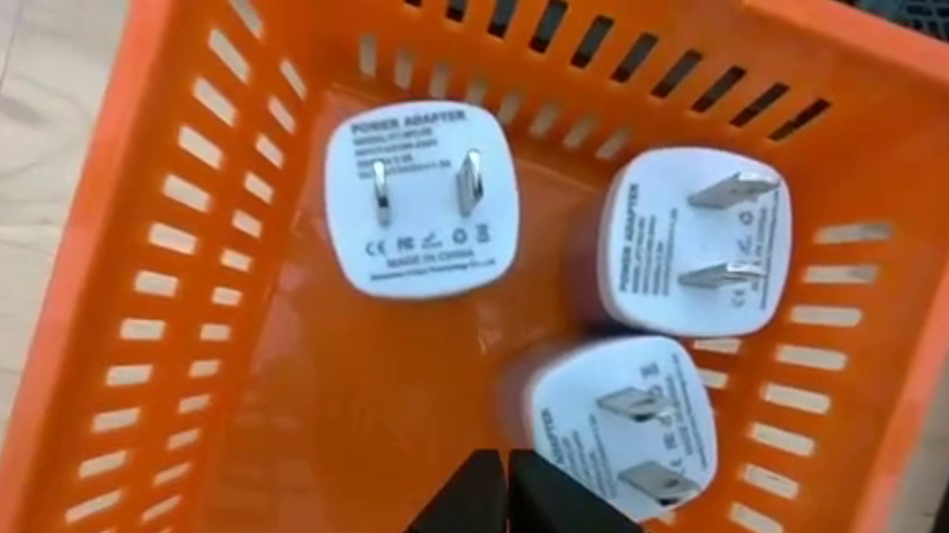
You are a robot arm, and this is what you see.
If a grasp were aimed at the exact centre of this view, on which side of the gripper would the orange tray at (x=256, y=411) be, right or left? Format: JSON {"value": "left"}
Which way must the camera pan, right or left, for the orange tray at (x=256, y=411) to leave the frame without ever passing the middle? Format: JSON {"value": "right"}
